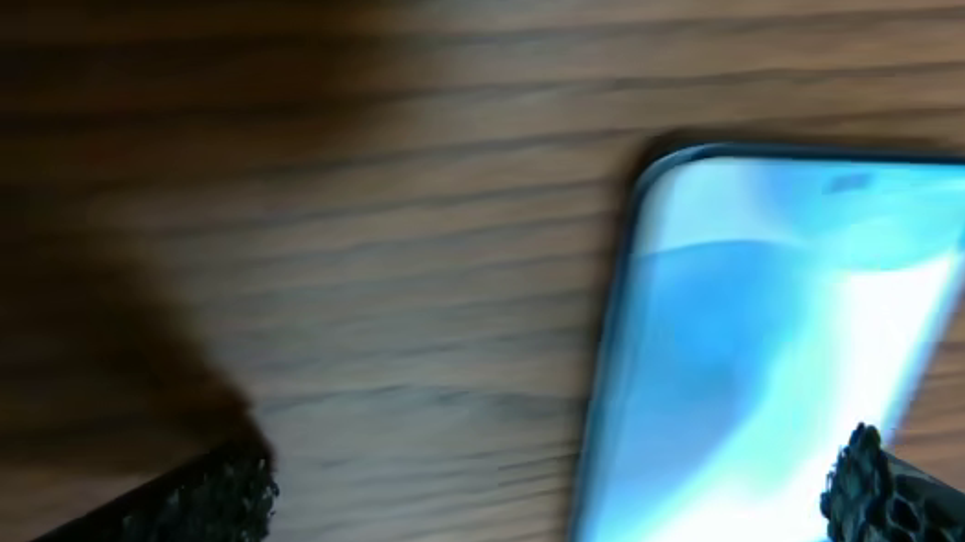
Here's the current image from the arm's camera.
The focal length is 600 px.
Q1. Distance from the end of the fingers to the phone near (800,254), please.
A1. 2.2 inches

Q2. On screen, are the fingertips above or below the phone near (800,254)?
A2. below

